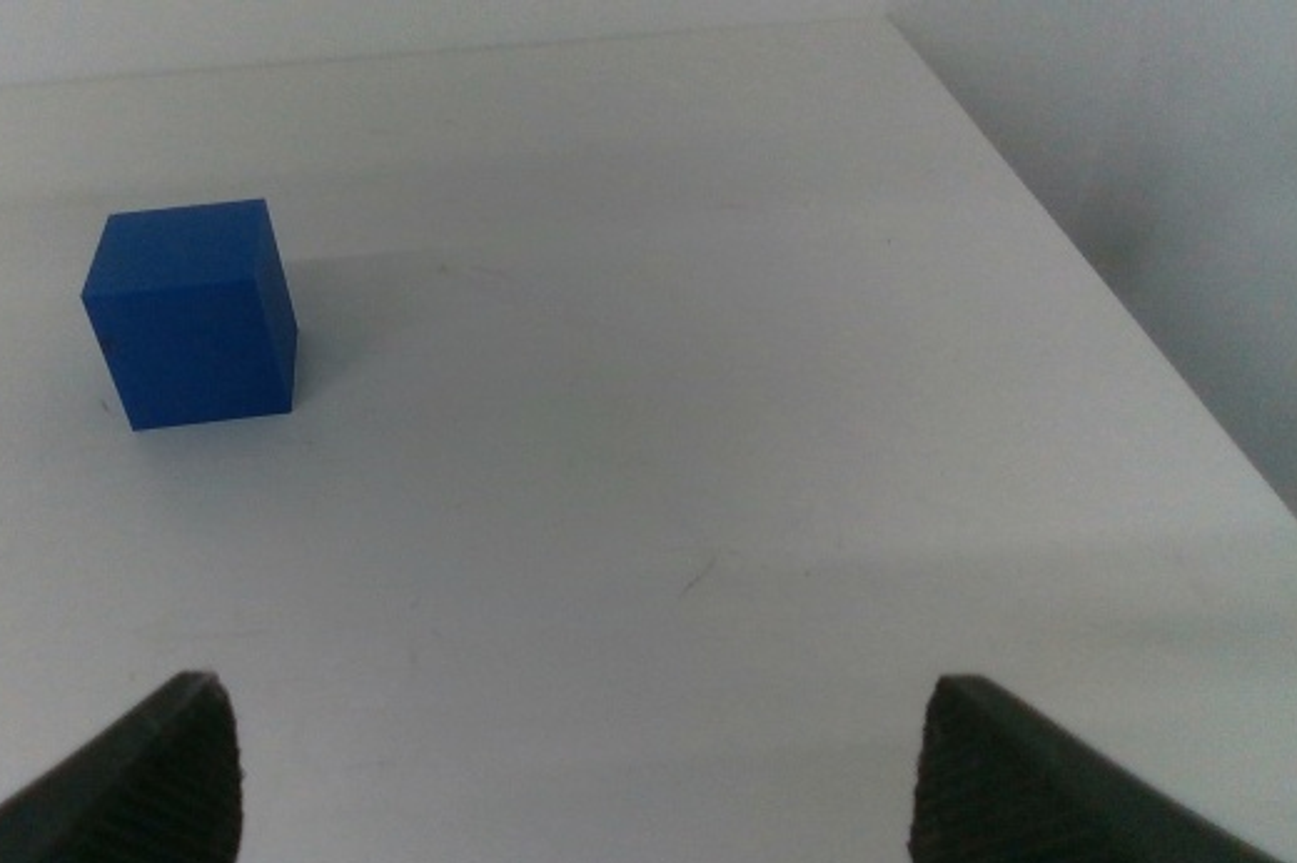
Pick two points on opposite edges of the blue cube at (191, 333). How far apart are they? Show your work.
Physical size: about 7.0 cm
Edge pixels: (177, 209), (202, 422)
Size in pixels = sqrt((202 - 177)^2 + (422 - 209)^2) = 214 px
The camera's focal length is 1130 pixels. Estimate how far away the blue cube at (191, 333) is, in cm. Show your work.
Depth = focal length * physical size / size in pixels = 1130 * 7.0 / 214 = 37.0 cm
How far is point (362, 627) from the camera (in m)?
0.299
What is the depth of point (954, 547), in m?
0.309
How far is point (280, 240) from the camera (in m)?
0.458
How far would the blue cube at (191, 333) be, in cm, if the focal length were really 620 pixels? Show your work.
Depth = focal length * physical size / size in pixels = 620 * 7.0 / 214 = 20.3 cm
